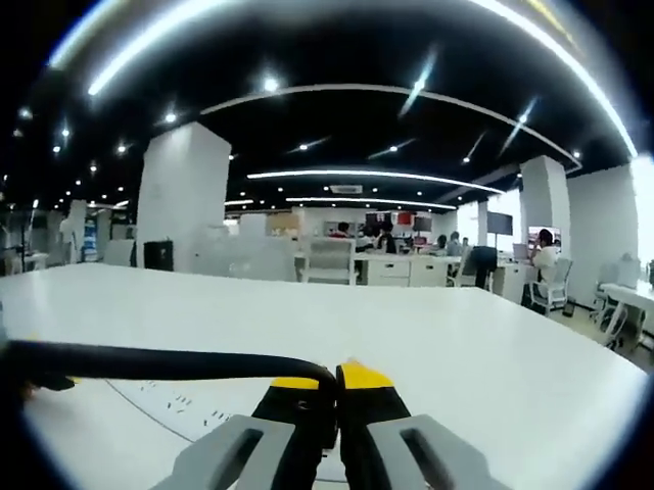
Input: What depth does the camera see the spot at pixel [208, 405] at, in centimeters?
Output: 14.1 cm
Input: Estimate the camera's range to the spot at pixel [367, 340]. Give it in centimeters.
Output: 31.4 cm
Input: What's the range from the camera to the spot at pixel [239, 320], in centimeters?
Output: 36.7 cm
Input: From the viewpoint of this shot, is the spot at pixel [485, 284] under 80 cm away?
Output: No
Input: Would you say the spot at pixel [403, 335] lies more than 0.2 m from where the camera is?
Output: Yes
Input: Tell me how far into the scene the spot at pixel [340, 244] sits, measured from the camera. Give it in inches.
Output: 77.2 in
